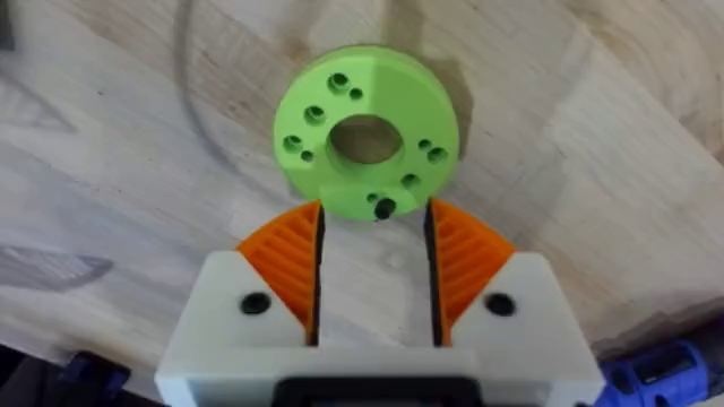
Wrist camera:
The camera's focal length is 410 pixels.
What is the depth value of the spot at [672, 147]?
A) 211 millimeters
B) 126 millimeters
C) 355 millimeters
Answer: A
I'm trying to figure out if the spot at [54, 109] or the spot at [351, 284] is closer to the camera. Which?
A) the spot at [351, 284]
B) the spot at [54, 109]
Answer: B
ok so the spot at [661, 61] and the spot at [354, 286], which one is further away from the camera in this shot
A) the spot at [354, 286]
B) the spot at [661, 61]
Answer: A
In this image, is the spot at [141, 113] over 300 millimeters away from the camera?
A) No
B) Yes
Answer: A
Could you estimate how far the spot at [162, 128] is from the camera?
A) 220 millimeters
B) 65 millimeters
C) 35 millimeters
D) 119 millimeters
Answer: A
